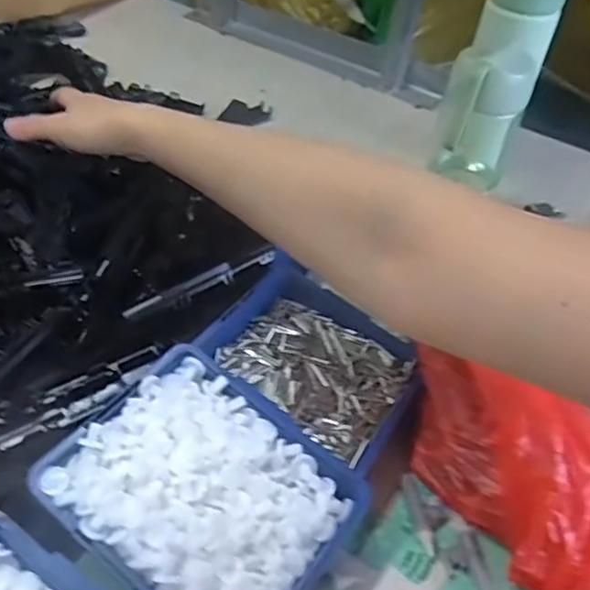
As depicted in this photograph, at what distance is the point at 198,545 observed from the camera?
0.31m

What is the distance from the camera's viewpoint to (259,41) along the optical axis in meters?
0.88

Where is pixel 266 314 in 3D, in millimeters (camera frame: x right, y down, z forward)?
(-21, 13, 441)

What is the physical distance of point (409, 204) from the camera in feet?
1.00

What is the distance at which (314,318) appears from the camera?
445 millimetres

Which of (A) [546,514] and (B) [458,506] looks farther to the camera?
(B) [458,506]

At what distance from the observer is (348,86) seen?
0.80 meters

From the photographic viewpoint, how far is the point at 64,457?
1.054 ft

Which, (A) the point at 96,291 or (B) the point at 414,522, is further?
(A) the point at 96,291

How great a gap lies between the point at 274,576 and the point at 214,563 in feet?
0.10

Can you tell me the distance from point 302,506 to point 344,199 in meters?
0.16

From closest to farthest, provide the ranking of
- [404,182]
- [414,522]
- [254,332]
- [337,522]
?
[404,182], [337,522], [414,522], [254,332]

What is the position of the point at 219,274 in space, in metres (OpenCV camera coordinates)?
(-0.053, -0.015, 0.445)

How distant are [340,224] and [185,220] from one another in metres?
0.23

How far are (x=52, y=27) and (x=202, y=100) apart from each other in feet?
0.93

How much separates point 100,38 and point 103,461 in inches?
26.65

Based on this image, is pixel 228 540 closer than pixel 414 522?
Yes

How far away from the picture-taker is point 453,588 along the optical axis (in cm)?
36.7

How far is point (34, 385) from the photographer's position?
358 millimetres

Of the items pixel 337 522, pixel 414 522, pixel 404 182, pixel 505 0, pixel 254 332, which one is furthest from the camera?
pixel 505 0

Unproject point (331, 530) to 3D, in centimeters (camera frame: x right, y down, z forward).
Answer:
(1.8, 12.1, 33.9)

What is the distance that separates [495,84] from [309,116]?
0.28m

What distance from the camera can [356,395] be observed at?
0.41 meters
